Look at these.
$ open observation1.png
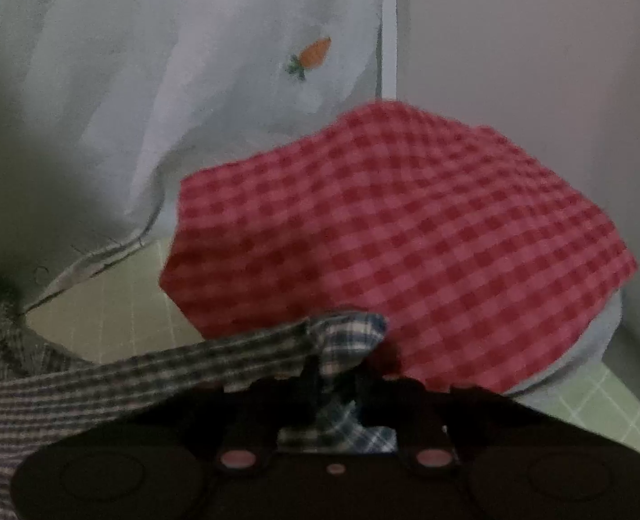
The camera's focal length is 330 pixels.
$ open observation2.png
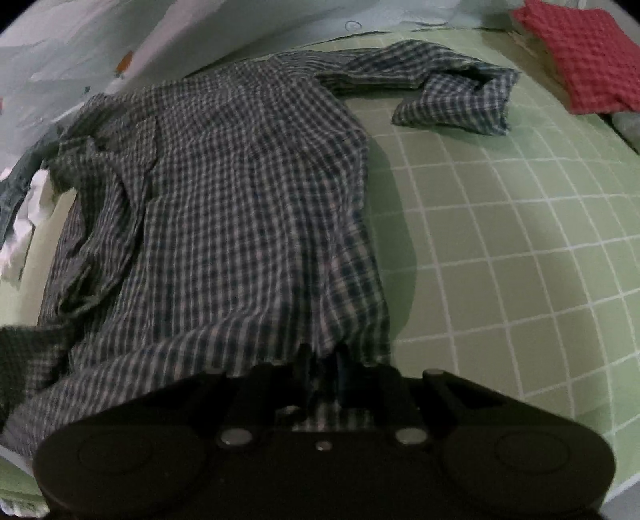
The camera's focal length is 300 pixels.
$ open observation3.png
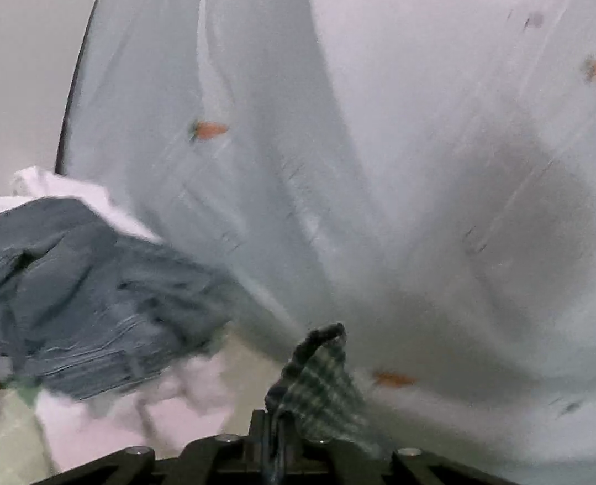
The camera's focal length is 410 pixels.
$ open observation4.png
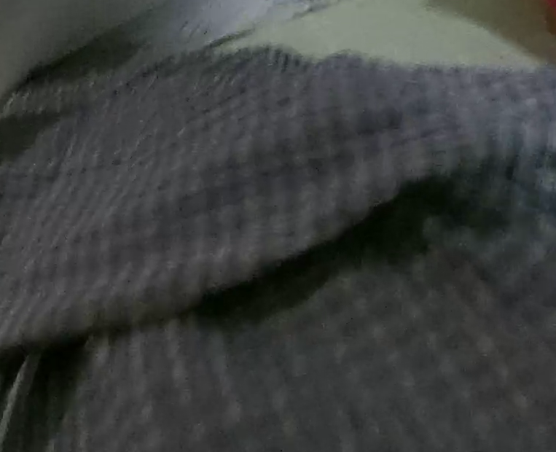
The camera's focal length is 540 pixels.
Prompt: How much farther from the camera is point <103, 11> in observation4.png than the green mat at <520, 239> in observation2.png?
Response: 244 mm

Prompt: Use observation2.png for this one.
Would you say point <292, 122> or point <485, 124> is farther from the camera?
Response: Point <292, 122>

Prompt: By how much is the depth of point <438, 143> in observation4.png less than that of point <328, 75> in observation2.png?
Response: 61 mm

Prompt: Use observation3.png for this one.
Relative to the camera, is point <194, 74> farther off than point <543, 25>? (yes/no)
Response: Yes

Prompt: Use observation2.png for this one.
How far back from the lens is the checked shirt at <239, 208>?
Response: ~264 mm

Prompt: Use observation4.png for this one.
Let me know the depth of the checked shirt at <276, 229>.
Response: ~233 mm

